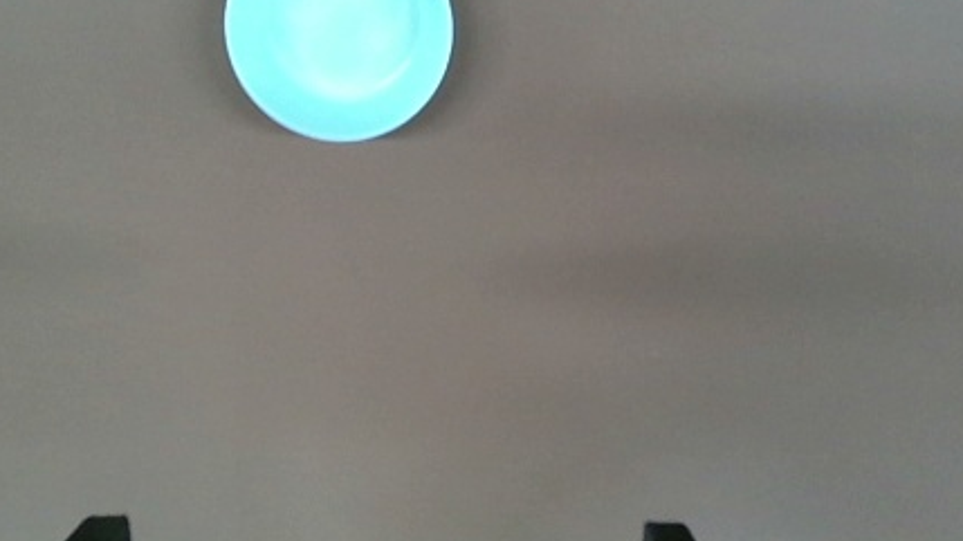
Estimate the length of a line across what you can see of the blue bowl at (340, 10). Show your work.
True span ≈ 12.1 cm
Opposite edges: (225, 26), (452, 26)
Apparent span = 452 - 225 = 227 px
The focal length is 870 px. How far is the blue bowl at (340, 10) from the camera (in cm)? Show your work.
Distance from the camera = focal length · true span / apparent span = 870 · 12.1 / 227 = 46.4 cm
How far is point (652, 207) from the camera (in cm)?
54.9
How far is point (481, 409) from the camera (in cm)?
59.4
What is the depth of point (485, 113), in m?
0.523
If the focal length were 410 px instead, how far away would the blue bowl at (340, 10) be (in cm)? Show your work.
Distance from the camera = focal length · true span / apparent span = 410 · 12.1 / 227 = 21.9 cm
